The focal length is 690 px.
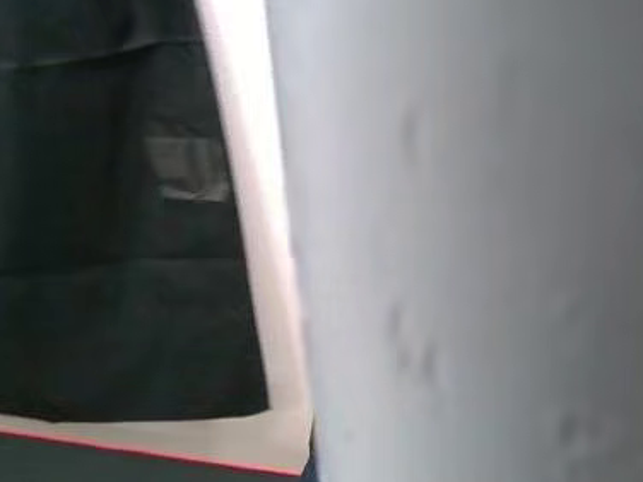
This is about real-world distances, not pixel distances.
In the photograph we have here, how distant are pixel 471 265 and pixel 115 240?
0.661 meters

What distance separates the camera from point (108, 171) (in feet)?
2.067

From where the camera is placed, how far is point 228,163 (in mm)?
618

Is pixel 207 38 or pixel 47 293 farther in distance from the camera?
pixel 47 293

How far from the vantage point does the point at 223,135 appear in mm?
604

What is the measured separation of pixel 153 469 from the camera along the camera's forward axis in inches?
20.62

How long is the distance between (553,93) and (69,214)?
2.188 feet

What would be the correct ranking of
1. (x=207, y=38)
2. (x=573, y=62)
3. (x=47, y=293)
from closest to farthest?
(x=573, y=62), (x=207, y=38), (x=47, y=293)

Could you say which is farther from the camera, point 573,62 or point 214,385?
point 214,385

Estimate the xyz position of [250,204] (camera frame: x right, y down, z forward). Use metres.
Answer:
(-0.064, -0.034, 0.645)

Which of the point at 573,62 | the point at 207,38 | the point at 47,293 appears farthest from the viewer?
the point at 47,293

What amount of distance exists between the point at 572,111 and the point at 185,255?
2.151 ft

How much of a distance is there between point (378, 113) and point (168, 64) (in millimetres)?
560

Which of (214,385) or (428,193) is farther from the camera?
(214,385)

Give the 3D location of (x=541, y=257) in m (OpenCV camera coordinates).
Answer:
(0.014, 0.001, 0.042)

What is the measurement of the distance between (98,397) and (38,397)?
58 millimetres

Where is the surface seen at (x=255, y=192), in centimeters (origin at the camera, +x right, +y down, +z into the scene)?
(-5.8, -4.4, 63.8)

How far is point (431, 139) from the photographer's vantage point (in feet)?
0.137

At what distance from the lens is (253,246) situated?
671mm

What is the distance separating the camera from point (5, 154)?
62.3 cm

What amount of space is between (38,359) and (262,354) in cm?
23.4

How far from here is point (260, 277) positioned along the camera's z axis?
0.691 metres

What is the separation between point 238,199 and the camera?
0.640 meters
